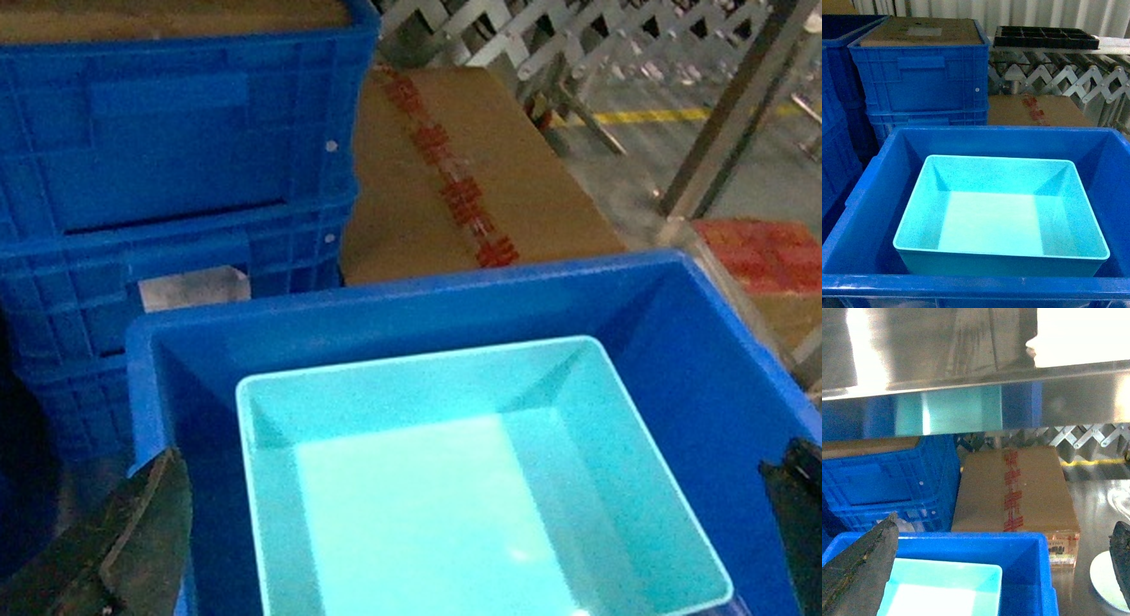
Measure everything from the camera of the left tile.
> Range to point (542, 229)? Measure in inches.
35.0 inches
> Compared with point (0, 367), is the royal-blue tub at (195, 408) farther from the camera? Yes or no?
No
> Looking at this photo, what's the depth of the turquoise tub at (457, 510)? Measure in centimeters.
60.0 centimeters
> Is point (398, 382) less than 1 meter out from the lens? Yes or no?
Yes
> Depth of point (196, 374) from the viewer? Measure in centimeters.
52.3 centimeters
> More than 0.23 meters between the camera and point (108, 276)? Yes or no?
Yes
